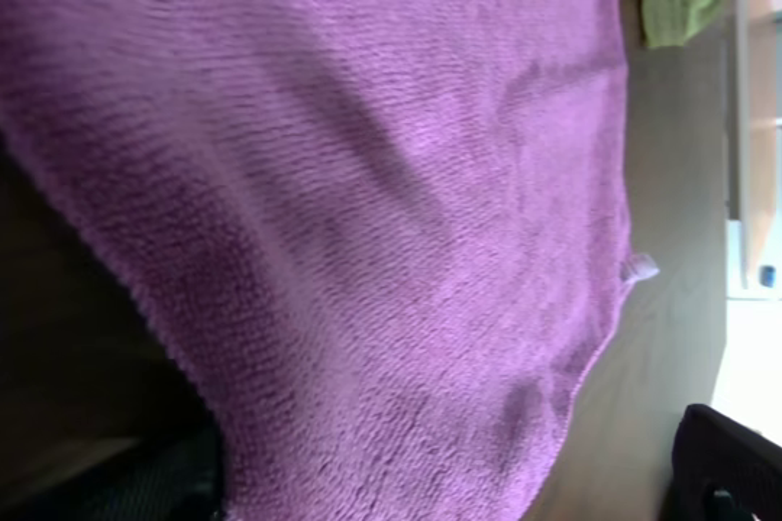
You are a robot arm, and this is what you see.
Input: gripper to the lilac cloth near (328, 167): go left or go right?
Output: Left.
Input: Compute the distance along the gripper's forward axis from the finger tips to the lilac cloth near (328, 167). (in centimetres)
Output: 4 centimetres.
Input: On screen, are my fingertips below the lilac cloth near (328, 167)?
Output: Yes.
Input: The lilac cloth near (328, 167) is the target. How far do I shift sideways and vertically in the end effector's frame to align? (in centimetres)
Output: Left 3 centimetres; up 4 centimetres.
